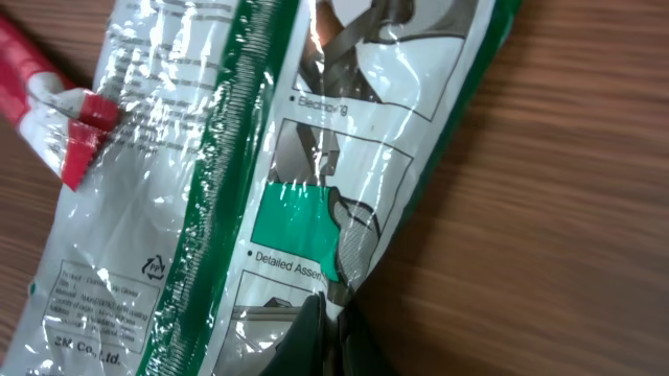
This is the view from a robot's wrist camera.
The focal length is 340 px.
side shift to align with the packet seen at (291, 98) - left by 12 mm
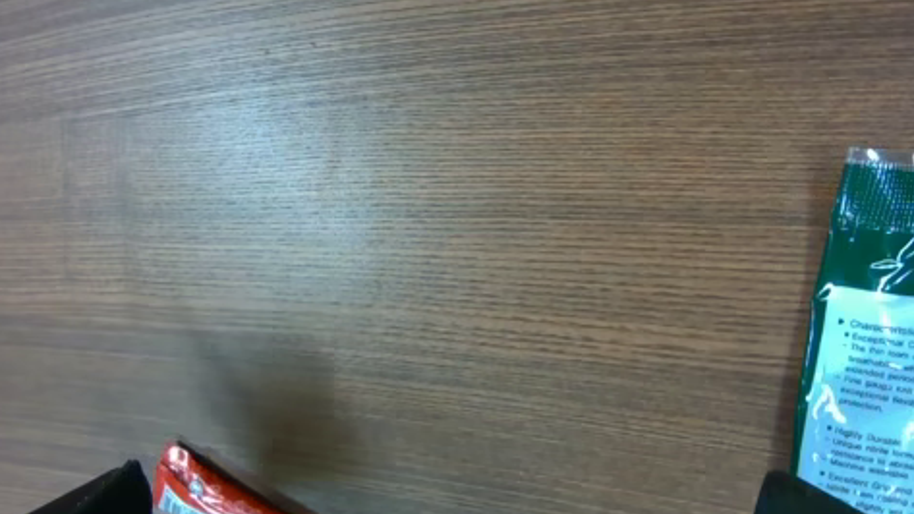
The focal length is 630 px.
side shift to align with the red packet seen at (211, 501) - left by 112 mm
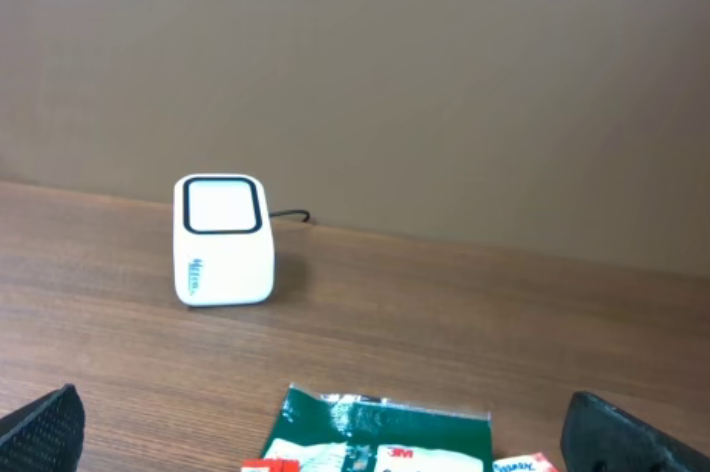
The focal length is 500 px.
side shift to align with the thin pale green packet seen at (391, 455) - right by 39 mm
